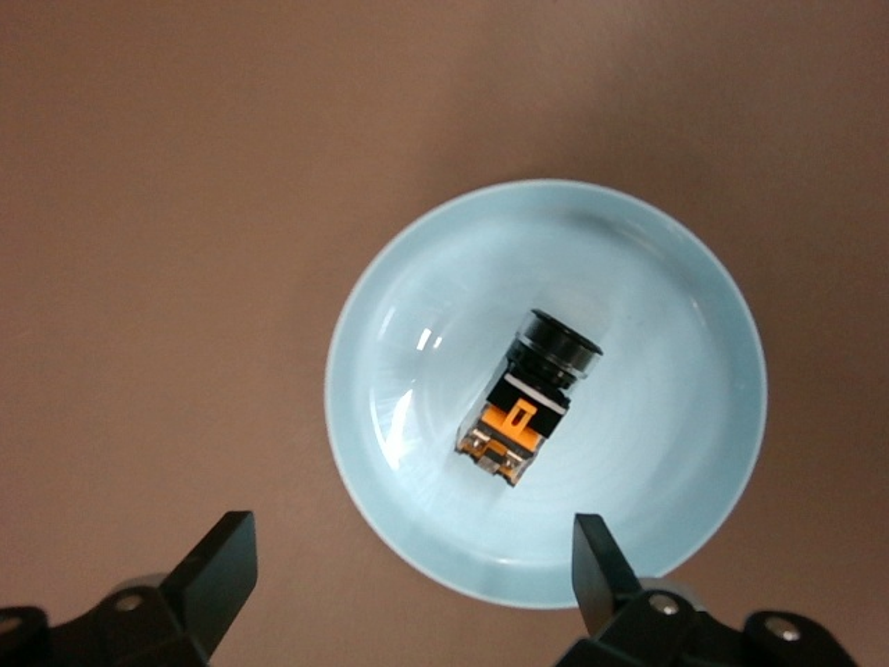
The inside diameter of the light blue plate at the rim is 17.5 centimeters.
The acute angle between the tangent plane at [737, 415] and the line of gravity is 63°.
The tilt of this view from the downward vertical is 8°.
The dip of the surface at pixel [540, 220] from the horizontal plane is 11°.
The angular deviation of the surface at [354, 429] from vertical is 62°.
